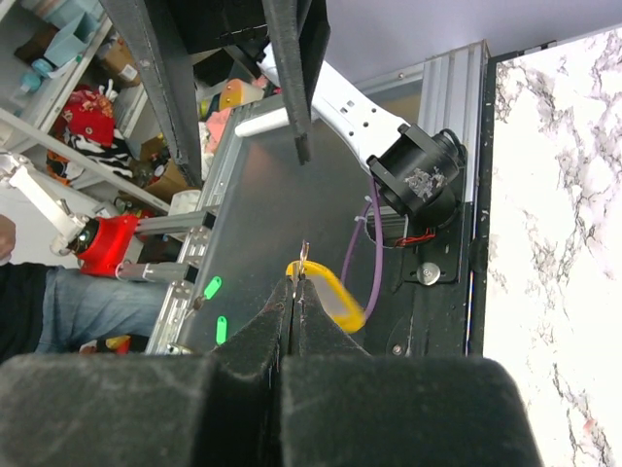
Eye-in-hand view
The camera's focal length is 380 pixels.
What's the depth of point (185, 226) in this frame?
about 802 mm
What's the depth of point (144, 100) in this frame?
about 1984 mm
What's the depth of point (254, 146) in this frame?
about 826 mm
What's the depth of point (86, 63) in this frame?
about 1763 mm
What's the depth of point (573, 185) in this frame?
about 426 mm
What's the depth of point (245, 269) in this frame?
about 677 mm
